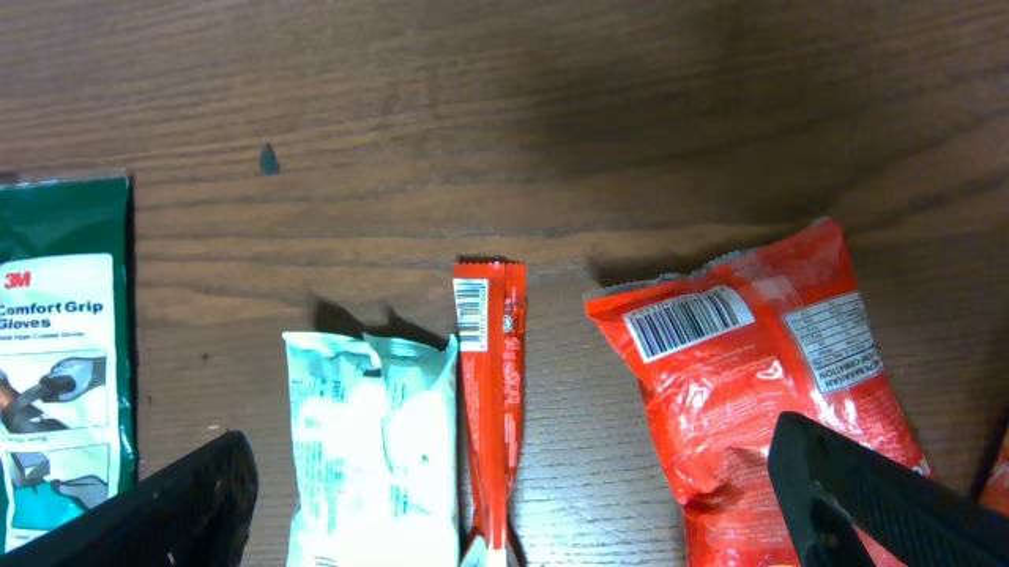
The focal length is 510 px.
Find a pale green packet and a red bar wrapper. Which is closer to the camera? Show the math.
Pale green packet: pixel (372, 383), depth: about 21.8 cm
Red bar wrapper: pixel (741, 337), depth: about 18.9 cm
Compare the depths: 18.9 < 21.8
Closer to the camera: red bar wrapper
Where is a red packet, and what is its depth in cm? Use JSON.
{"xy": [489, 282], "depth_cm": 23.1}
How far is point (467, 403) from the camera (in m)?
0.222
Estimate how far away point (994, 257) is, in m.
0.210
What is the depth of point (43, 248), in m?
0.259
